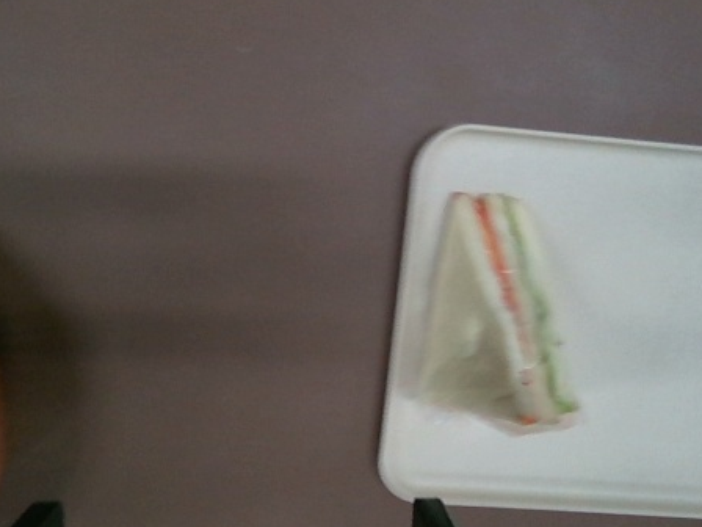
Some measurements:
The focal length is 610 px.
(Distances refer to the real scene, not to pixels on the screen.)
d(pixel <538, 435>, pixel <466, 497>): 0.07 m
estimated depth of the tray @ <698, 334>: 0.43 m
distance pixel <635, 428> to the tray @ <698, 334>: 0.08 m
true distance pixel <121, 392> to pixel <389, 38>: 0.30 m
